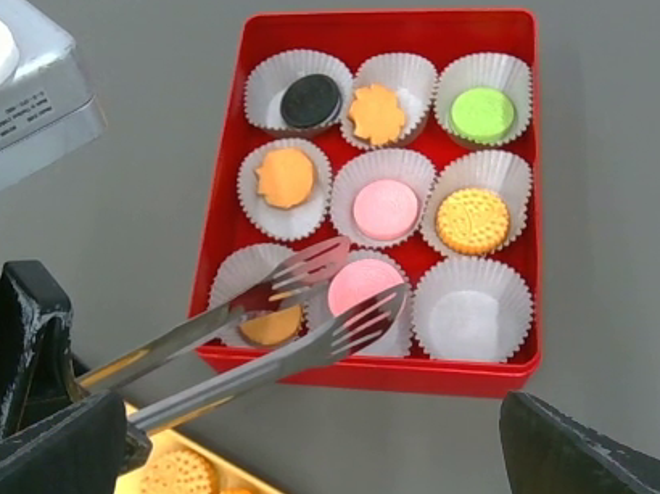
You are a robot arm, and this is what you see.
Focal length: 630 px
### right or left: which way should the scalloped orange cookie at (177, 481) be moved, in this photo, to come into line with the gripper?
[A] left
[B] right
B

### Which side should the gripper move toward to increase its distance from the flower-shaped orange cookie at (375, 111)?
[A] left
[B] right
A

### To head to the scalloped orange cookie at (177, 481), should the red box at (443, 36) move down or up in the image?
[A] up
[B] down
B

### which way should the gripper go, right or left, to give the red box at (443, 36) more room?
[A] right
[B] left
B

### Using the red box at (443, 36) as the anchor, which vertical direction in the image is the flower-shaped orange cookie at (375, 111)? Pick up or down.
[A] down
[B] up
A

